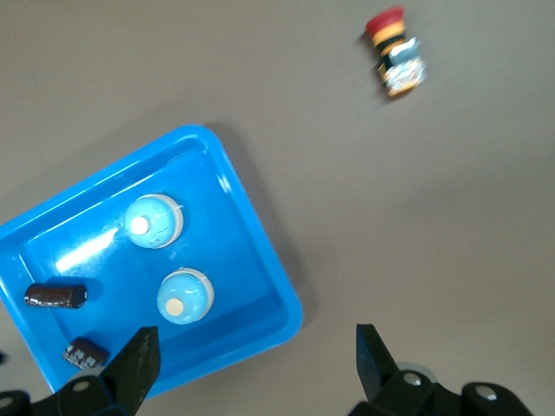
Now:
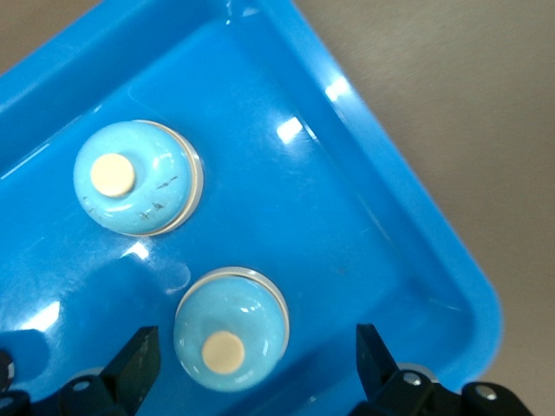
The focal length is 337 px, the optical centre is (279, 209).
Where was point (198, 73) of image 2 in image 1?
[186, 172]
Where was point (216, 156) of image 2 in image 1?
[190, 214]
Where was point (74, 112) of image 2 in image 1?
[126, 183]
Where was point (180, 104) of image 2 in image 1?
[176, 186]
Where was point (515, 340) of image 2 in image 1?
[324, 330]
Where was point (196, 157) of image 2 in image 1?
[180, 214]
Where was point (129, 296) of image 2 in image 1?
[141, 272]
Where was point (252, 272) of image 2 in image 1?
[198, 272]
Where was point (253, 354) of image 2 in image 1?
[187, 310]
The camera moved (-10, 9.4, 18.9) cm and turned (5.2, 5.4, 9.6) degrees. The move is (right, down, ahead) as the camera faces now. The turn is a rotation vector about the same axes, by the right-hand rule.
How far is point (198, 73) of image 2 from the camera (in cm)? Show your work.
In image 1: (186, 172)
Lens distortion: small
Without the rotation = (186, 172) rotated by (-5.2, -5.4, -9.6) degrees = (149, 221)
Disparity in y = 221 - 73 = 148 px
Pixels from centre = 221 - 209 = 12 px
Depth = (focal length · move down - pixels from centre · move ahead) / disparity = (337 · 9.4 - 12 · 18.9) / 148 = (3167.8 - 226.8) / 148 = 2941 / 148 = 19.9 cm
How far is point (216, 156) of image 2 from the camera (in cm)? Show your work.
In image 1: (190, 214)
Lens distortion: small
Without the rotation = (190, 214) rotated by (-5.2, -5.4, -9.6) degrees = (159, 263)
Disparity in y = 263 - 156 = 107 px
Pixels from centre = 263 - 209 = 54 px
Depth = (focal length · move down - pixels from centre · move ahead) / disparity = (337 · 9.4 - 54 · 18.9) / 107 = (3167.8 - 1020.6) / 107 = 2147.2 / 107 = 20.1 cm
